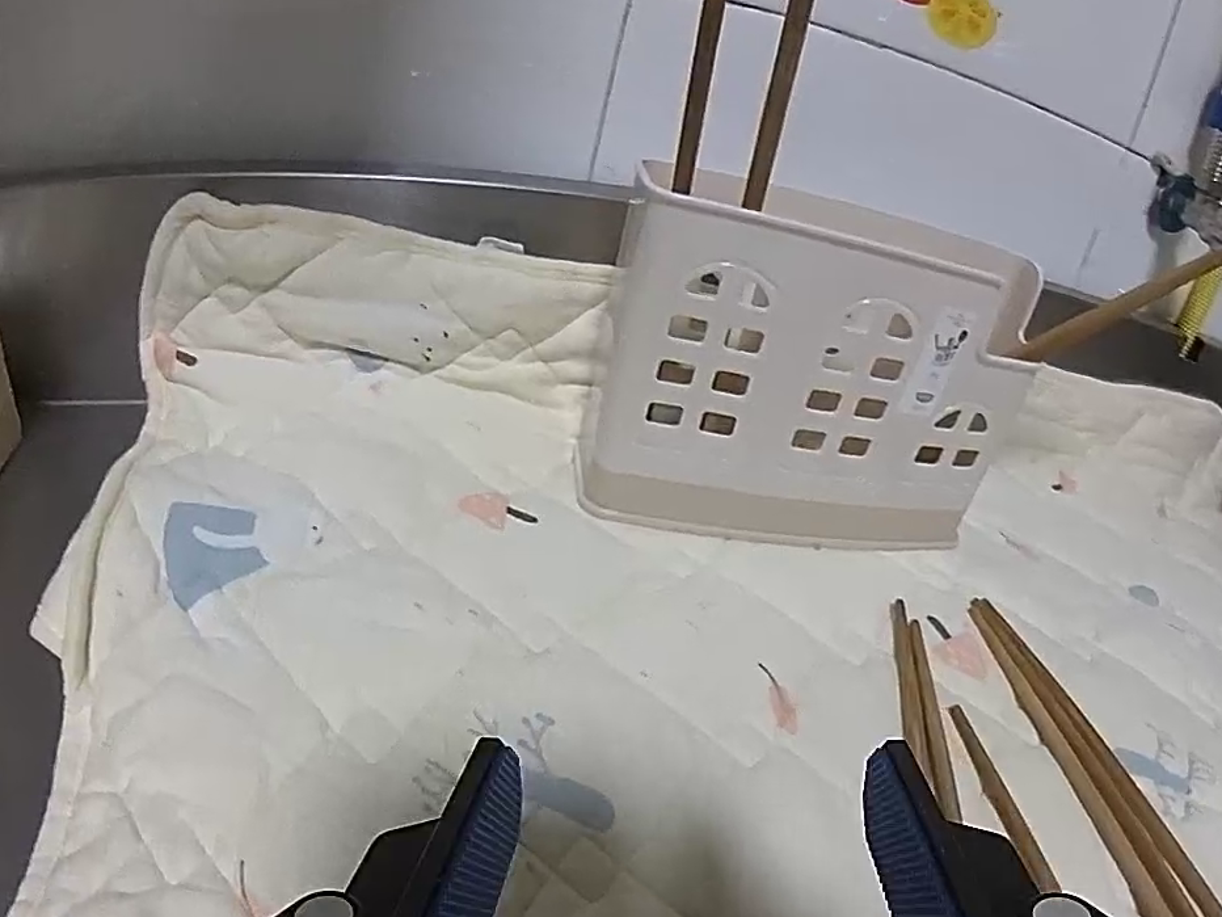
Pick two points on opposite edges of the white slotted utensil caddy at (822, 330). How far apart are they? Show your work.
True size ≈ 15.5 cm
Opposite edges: (778, 539), (850, 205)
Size in the image = √((850 − 778)² + (539 − 205)²) = 342 px
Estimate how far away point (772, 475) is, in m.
0.34
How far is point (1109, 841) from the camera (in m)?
0.26
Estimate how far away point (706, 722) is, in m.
0.27
